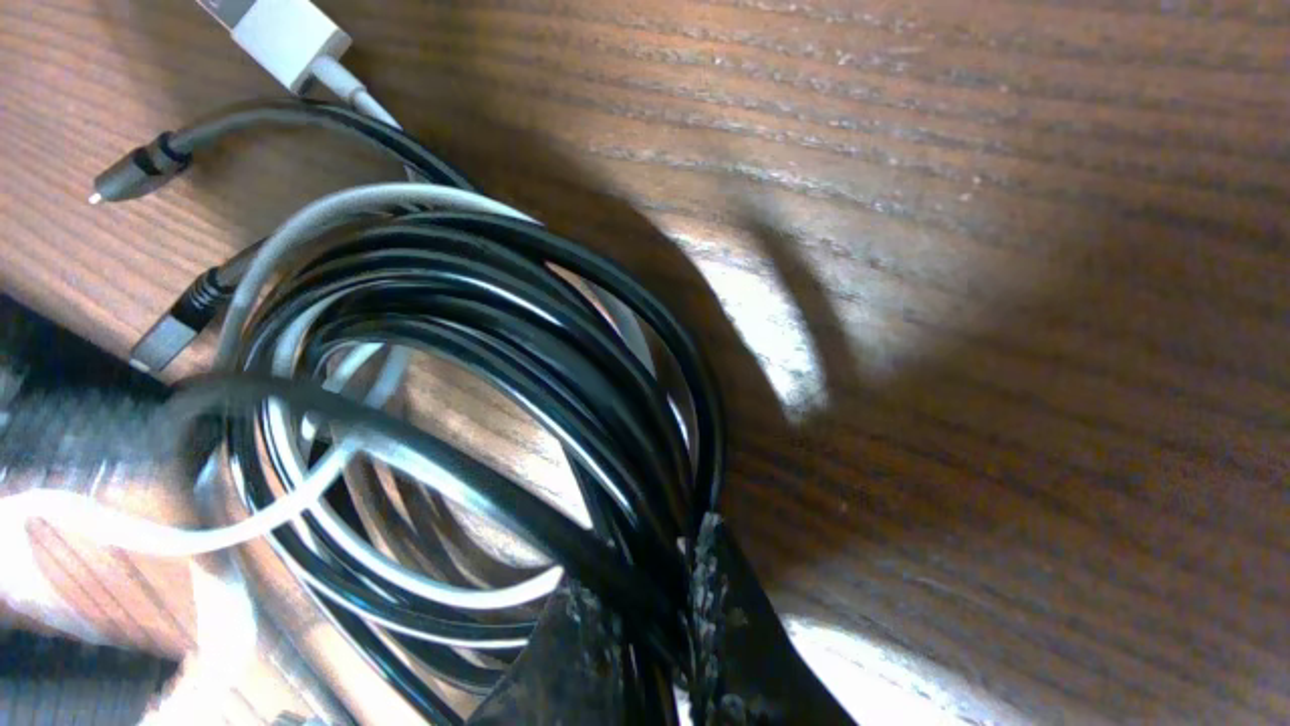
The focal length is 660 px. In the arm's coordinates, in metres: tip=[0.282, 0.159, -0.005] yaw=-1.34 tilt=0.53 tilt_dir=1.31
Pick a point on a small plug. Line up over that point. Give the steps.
Small plug: pixel (154, 162)
Going straight down, the gripper lands at: (663, 574)
Gap right in the picture ≈ -0.118 m
Gap up in the picture ≈ 0.067 m
Picture right, in the arm's axes = (cos(yaw), sin(yaw)) = (cos(-1.34), sin(-1.34)) = (0.229, -0.973)
Picture up, in the arm's axes = (-sin(yaw), cos(yaw)) = (0.973, 0.229)
Move = gap right × picture right + gap up × picture up = -0.118 × (0.229, -0.973) + 0.067 × (0.973, 0.229) = (0.038, 0.130) m
New position = tip + move = (0.282, 0.159) + (0.038, 0.130) = (0.320, 0.289) m
Length of the move = √(0.038² + 0.130²) = 0.135 m
Lined up before moving (within 0.02 m)? 0.135 ≥ 0.02, so no
